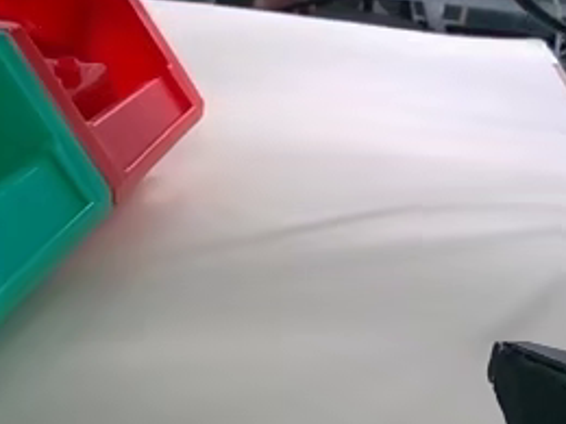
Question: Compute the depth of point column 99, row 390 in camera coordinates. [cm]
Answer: 22.0 centimeters.

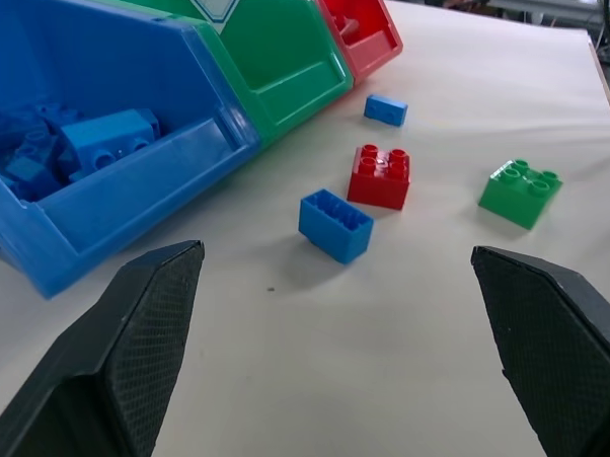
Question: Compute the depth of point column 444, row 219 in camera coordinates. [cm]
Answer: 21.4 centimeters.

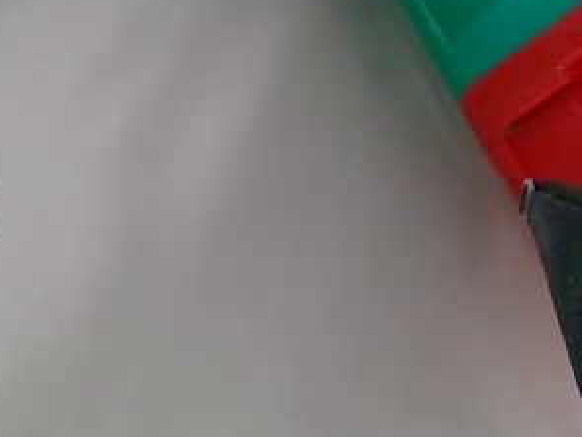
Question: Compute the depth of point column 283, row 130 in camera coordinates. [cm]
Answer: 24.0 centimeters.

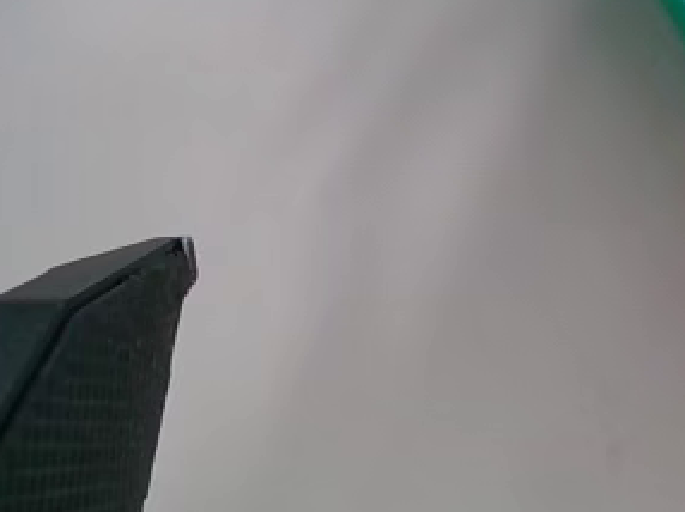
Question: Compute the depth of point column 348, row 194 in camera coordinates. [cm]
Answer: 23.5 centimeters.

